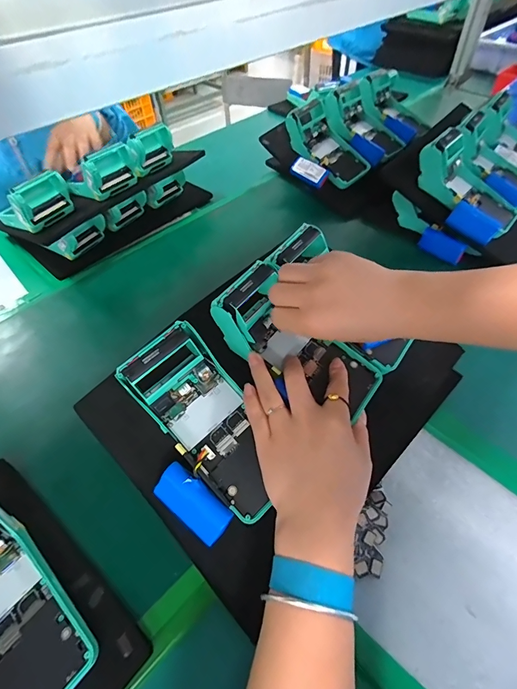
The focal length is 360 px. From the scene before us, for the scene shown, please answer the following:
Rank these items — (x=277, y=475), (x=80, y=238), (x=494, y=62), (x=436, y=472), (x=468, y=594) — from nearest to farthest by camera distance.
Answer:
1. (x=277, y=475)
2. (x=468, y=594)
3. (x=436, y=472)
4. (x=80, y=238)
5. (x=494, y=62)

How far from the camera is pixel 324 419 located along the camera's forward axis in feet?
0.955

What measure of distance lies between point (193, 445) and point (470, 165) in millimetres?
612

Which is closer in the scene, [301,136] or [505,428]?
[505,428]

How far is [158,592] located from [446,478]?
0.308 meters

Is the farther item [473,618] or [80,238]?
[80,238]

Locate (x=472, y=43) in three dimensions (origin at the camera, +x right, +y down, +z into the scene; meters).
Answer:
(0.613, -0.864, 1.040)

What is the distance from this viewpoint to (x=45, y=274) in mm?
611

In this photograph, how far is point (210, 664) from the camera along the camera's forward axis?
0.291m

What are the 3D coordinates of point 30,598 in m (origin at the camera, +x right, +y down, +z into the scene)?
(-0.188, 0.209, 0.298)

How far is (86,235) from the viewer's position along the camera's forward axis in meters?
0.630

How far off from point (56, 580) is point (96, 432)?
0.395 ft

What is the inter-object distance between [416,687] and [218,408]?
26.0cm

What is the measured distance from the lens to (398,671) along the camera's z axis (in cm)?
27.8

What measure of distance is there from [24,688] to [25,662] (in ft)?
0.048

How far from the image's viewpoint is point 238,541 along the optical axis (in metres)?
0.289

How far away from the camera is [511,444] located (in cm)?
39.2

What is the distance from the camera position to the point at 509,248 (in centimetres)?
54.3

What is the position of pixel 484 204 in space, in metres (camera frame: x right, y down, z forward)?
(0.354, -0.219, 0.568)

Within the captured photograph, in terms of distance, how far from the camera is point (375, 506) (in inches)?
13.93

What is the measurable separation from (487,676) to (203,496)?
25.4 centimetres

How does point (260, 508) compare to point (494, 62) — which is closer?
point (260, 508)

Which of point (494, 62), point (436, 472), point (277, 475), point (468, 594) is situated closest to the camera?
point (277, 475)
